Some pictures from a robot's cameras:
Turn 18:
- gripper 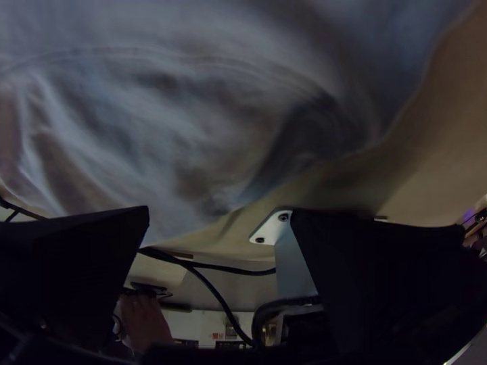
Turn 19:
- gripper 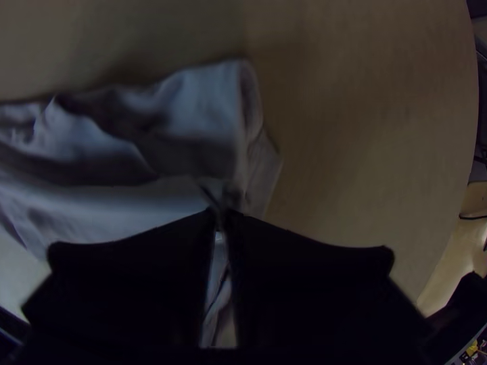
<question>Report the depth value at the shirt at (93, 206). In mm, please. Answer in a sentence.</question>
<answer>In camera coordinates, the shirt at (93, 206) has a depth of 139 mm.</answer>
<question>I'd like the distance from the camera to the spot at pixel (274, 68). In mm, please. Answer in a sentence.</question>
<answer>Relative to the camera, the spot at pixel (274, 68) sits at a depth of 142 mm.</answer>
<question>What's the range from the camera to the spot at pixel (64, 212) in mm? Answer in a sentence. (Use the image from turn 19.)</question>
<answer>From where the picture was taken, the spot at pixel (64, 212) is about 145 mm away.</answer>
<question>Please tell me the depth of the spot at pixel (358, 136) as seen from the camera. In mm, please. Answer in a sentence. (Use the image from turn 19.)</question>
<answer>The picture puts the spot at pixel (358, 136) at a depth of 161 mm.</answer>
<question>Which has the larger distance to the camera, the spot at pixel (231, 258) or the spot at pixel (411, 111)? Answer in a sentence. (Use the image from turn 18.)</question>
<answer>When the spot at pixel (231, 258) and the spot at pixel (411, 111) are compared by camera distance, the farther is the spot at pixel (231, 258).</answer>
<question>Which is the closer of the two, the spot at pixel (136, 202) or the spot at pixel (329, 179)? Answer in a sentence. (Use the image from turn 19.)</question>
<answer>Of the spot at pixel (136, 202) and the spot at pixel (329, 179), nearest the camera position is the spot at pixel (136, 202).</answer>
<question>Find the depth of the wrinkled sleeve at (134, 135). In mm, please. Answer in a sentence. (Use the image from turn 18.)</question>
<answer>From the lens, the wrinkled sleeve at (134, 135) is about 89 mm away.</answer>
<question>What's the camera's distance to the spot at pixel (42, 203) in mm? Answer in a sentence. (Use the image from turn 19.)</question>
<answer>The range from the camera to the spot at pixel (42, 203) is 141 mm.</answer>
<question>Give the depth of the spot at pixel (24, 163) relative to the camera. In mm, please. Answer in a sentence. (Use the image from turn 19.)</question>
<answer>The spot at pixel (24, 163) is at a depth of 130 mm.</answer>
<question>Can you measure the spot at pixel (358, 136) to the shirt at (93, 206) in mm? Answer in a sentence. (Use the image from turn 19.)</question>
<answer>The estimated distance from the shirt at (93, 206) to the spot at pixel (358, 136) is 201 mm.</answer>
